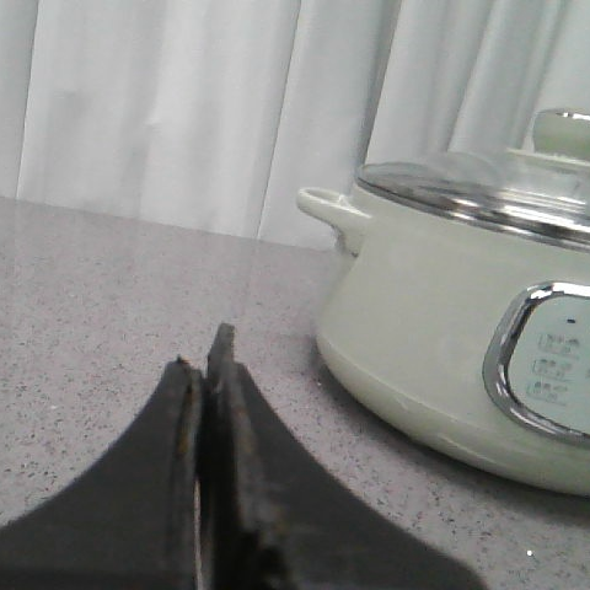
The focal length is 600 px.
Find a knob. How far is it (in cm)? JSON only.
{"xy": [568, 134], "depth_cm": 35.1}
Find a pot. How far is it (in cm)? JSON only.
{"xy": [470, 333], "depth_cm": 29.6}
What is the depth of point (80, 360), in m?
0.378
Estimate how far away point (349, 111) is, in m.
0.747
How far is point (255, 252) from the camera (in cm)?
72.3
